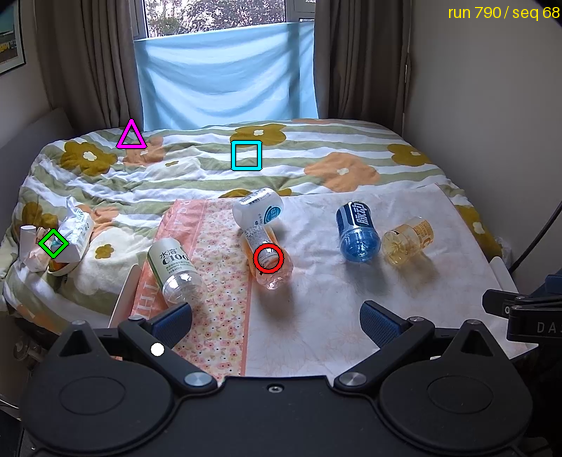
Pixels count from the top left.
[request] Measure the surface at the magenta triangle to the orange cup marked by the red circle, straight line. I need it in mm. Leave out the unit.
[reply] 1468
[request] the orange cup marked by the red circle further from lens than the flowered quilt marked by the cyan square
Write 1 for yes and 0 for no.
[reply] 0
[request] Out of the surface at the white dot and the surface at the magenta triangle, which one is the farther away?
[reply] surface at the magenta triangle
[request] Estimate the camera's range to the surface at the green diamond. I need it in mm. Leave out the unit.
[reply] 571
